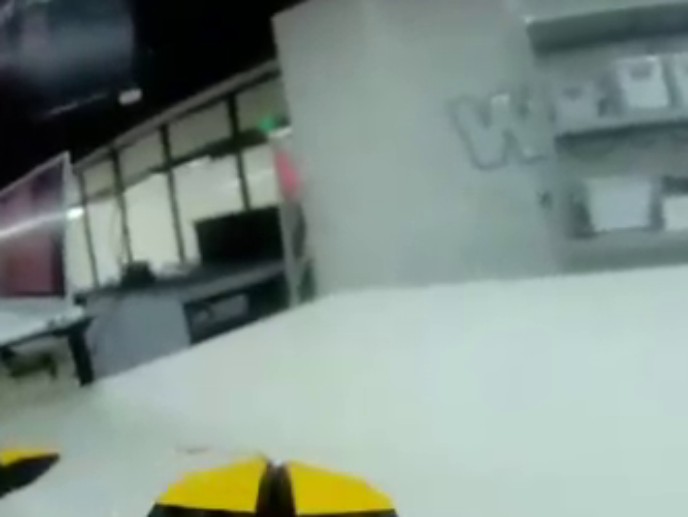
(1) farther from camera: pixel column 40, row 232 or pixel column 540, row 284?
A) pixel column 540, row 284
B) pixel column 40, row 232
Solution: A
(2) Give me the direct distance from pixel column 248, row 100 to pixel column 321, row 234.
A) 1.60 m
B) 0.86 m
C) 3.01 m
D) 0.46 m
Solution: A
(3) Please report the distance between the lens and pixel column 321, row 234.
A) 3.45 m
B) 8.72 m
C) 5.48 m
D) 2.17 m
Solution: A
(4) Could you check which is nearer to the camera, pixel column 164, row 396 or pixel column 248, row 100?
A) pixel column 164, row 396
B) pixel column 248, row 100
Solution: A
